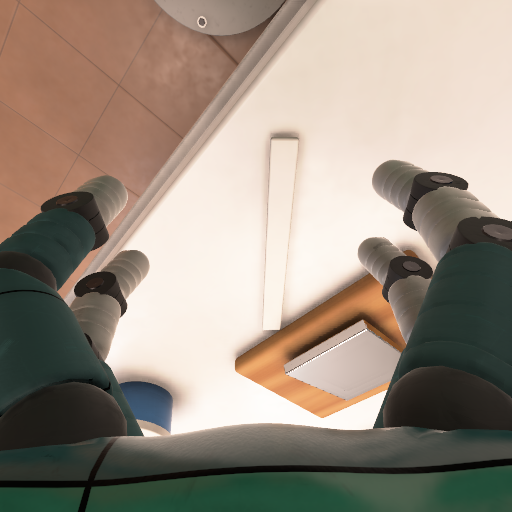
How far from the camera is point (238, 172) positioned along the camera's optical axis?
0.226 meters

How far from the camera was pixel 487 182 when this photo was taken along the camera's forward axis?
0.236 meters

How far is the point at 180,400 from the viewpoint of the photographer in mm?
416

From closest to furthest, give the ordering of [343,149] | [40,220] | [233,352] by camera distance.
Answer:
[40,220] → [343,149] → [233,352]

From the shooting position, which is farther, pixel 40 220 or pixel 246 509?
pixel 40 220

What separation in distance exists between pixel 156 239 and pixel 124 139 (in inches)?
38.21

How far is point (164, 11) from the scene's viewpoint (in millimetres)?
857

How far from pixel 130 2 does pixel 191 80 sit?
0.787ft

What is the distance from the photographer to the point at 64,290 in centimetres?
147.2

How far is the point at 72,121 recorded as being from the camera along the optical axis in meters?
1.022

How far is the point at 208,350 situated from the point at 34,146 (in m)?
1.136

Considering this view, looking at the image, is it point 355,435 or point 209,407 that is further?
point 209,407

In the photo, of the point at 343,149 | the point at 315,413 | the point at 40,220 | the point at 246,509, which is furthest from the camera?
the point at 315,413

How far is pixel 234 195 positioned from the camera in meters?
0.237

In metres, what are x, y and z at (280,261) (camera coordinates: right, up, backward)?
(0.022, -0.005, -0.270)

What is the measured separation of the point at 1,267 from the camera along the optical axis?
0.070 m

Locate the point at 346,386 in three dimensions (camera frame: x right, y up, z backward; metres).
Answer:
(0.105, -0.151, -0.348)

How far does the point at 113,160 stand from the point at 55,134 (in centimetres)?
19.7

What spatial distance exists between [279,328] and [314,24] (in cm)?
25.9

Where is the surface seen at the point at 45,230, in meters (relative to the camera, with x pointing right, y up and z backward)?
(-0.059, 0.007, -0.085)

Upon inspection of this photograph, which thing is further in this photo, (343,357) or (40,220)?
(343,357)

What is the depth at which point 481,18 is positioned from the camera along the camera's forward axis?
0.575 ft

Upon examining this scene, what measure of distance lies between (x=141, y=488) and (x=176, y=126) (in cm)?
114.5
